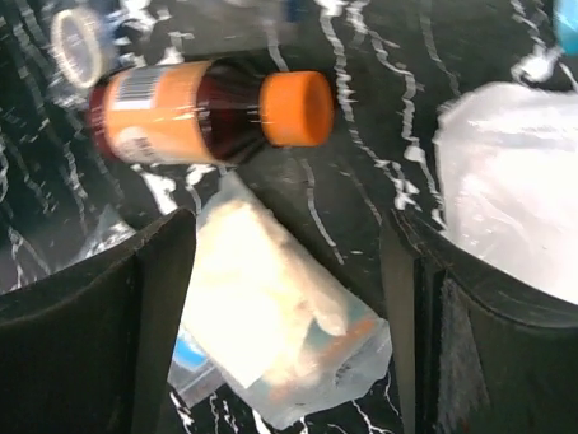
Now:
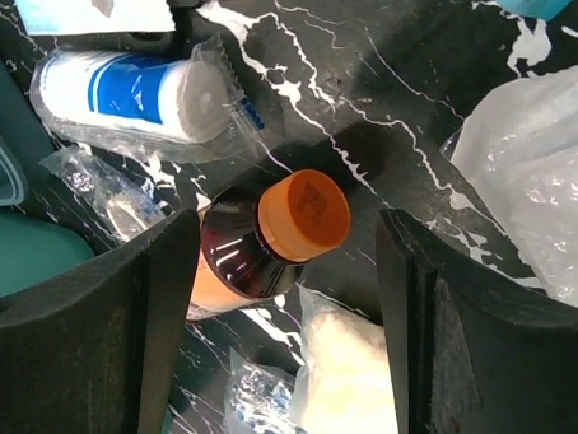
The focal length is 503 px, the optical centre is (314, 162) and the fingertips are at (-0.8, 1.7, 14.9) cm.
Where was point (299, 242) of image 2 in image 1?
[294, 128]
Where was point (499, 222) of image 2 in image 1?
[441, 182]
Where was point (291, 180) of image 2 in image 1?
[308, 75]
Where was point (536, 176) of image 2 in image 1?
[488, 159]
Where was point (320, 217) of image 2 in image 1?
[314, 116]
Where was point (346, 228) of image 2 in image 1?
[326, 136]
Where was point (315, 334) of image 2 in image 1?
[224, 216]
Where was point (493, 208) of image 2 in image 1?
[446, 171]
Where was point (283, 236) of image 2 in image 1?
[279, 117]
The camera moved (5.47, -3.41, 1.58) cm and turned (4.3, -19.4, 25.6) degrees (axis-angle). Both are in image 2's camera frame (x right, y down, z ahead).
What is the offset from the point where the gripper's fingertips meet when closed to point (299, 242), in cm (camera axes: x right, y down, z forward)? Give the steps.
In image 1: (294, 128)
Lens distortion: small
With the camera's turn undone = (294, 128) rotated by (-4.3, 19.4, -25.6) degrees = (458, 138)
Shift in x = 458 - 299 = 159 px
Pixels from centre = 458 - 314 = 144 px
Depth = (focal length * move right - pixels from centre * move ahead) / shift = (503 * 5.47 - 144 * 1.58) / 159 = (2751.41 - 227.52) / 159 = 2523.89 / 159 = 15.9 cm
Right of the camera = (x - centre x) * depth / focal length = (299 - 314) * 15.9 / 503 = -0.5 cm
Down from the camera = (y - centre y) * depth / focal length = (242 - 162) * 15.9 / 503 = 2.5 cm
From the fingertips = (right, down, depth) - fingertips = (-0.5, 2.5, 15.9) - (-0.8, 1.7, 14.9) = (0.3, 0.8, 1.0) cm
Between the fingers? maybe
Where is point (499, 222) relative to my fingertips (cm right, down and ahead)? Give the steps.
In image 1: (441, 182)
Lens distortion: small
With the camera's turn undone = (441, 182) rotated by (-4.3, 19.4, -25.6) degrees = (646, 117)
Shift in x = 646 - 499 = 147 px
Pixels from centre = 646 - 314 = 332 px
Depth = (focal length * move right - pixels from centre * move ahead) / shift = (503 * 5.47 - 332 * 1.58) / 147 = (2751.41 - 524.56) / 147 = 2226.85 / 147 = 15.1 cm
Right of the camera = (x - centre x) * depth / focal length = (499 - 314) * 15.1 / 503 = 5.6 cm
Down from the camera = (y - centre y) * depth / focal length = (222 - 162) * 15.1 / 503 = 1.8 cm
From the fingertips = (right, down, depth) - fingertips = (5.6, 1.8, 15.1) - (-0.8, 1.7, 14.9) = (6.4, 0.1, 0.2) cm
Between the fingers? no
